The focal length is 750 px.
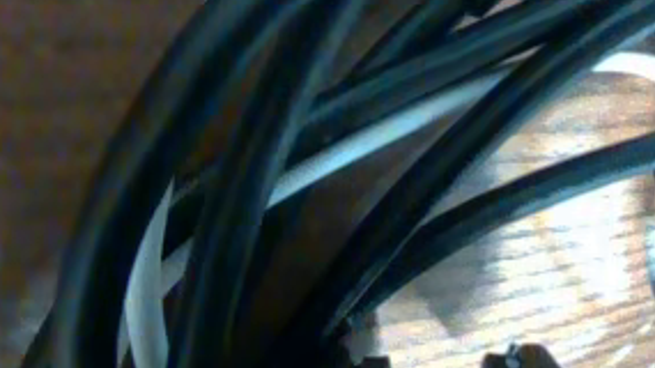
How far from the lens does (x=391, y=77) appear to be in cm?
7.2

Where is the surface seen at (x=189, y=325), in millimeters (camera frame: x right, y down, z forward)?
(-12, 13, 71)

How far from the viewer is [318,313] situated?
0.08 meters

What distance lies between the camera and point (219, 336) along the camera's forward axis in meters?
0.07

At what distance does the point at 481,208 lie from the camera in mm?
90

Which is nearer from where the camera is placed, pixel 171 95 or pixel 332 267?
pixel 171 95

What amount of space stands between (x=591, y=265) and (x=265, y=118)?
2.74 inches

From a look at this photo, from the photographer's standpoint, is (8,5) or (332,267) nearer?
(8,5)

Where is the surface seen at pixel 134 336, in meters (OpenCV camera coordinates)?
(-0.017, 0.014, 0.073)

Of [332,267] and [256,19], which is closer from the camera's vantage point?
[256,19]

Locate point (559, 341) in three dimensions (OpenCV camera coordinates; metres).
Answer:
(0.038, 0.026, 0.121)

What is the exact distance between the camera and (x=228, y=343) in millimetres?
73

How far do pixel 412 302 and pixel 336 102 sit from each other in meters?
0.04

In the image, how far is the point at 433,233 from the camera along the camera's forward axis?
3.48 inches

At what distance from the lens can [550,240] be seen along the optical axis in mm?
107

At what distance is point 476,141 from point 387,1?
18 millimetres

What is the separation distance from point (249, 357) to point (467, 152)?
0.03 meters

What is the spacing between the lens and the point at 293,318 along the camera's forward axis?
8.4cm

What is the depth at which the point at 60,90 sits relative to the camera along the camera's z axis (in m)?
0.07
